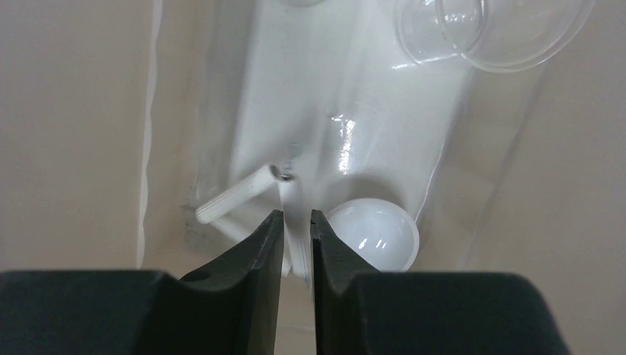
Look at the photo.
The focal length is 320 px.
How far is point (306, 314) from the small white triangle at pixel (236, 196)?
3.3 inches

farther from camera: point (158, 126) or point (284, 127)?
Point (284, 127)

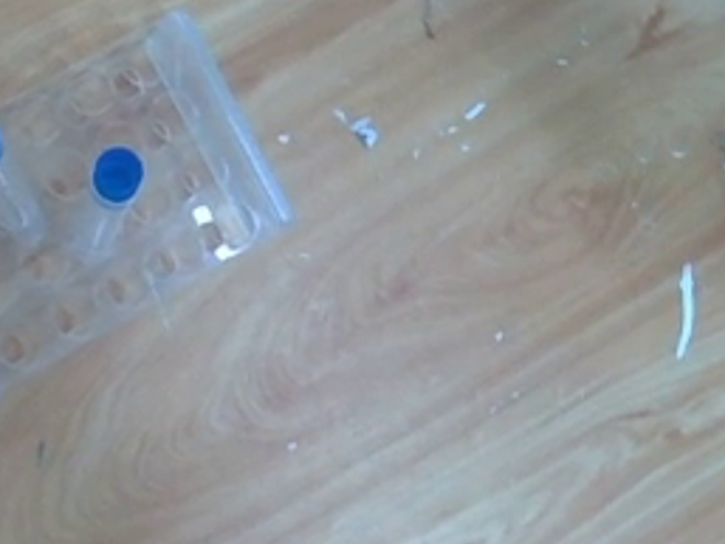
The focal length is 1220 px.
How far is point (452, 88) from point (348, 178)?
2.0 inches

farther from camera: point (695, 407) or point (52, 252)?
Point (695, 407)

